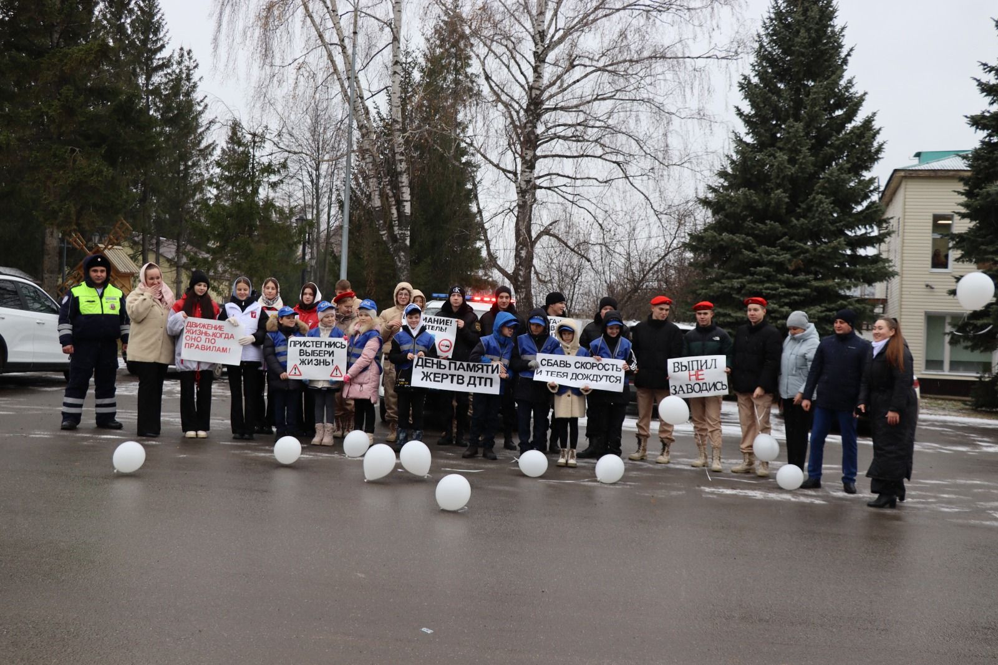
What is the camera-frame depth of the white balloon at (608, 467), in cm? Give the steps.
Edge pixels: (610, 453), (610, 484)
Actual span across the line of sight ≈ 33.1 cm
Span in the image = 484 − 453 = 31 px
Focal length ≈ 910 px
Depth = focal length × actual span ÷ span in the image = 910 × 33.1 ÷ 31 = 971.6 cm
